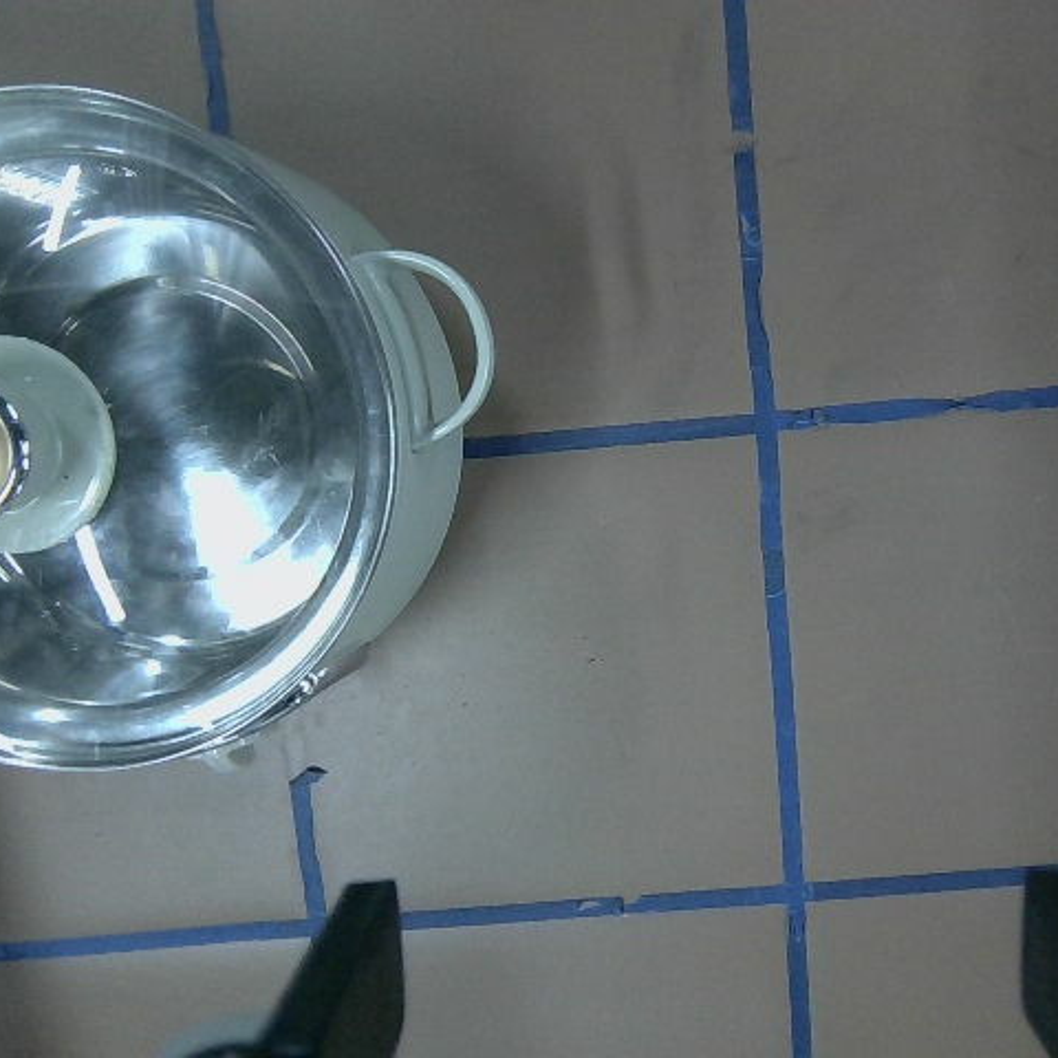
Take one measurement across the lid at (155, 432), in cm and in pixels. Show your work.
Real size ≈ 23.2 cm
Opposite edges: (155, 111), (155, 759)
Size in pixels = 759 - 111 = 648 px
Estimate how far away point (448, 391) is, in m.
0.412
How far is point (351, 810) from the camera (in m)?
0.519
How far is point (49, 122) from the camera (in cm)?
35.4
